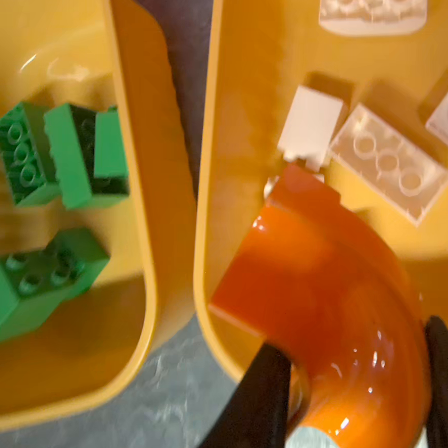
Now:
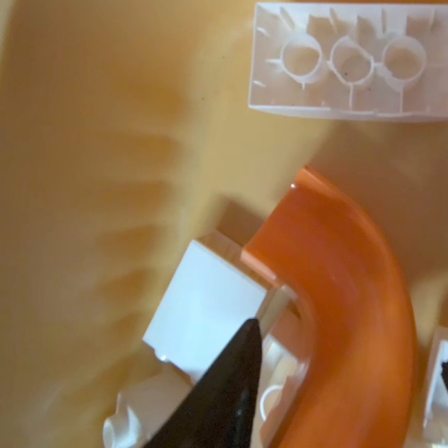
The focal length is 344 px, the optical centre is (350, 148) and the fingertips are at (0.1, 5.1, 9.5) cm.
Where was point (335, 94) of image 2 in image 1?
[365, 14]
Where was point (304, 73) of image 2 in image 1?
[347, 6]
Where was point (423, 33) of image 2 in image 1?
out of view
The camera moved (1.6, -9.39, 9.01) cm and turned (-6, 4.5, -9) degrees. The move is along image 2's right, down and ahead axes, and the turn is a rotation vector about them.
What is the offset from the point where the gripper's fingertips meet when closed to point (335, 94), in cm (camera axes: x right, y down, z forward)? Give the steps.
Match in image 1: (365, 14)
Lens distortion: small, but non-square pixels can throw off triangulation
Depth by eye ≈ 11.2 cm
Right of the camera = (x − centre x) × depth / focal length = (335 − 350) × 11.2 / 344 = -0.5 cm
Down from the camera = (y − centre y) × depth / focal length = (94 − 148) × 11.2 / 344 = -1.8 cm
Offset = (right, down, depth) − fingertips = (-0.5, -1.8, 11.2) − (0.1, 5.1, 9.5) = (-0.6, -6.9, 1.7) cm
Would closing now pinch that exact spot? no
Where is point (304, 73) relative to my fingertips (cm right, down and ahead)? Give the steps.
Match in image 1: (347, 6)
Lens distortion: small, but non-square pixels can throw off triangulation
Depth by eye ≈ 11.3 cm
Right of the camera ≈ -1.5 cm
Down from the camera ≈ -2.3 cm
Offset = (right, down, depth) − fingertips = (-1.5, -2.3, 11.3) − (0.1, 5.1, 9.5) = (-1.6, -7.4, 1.8) cm
Would closing now pinch that exact spot? no
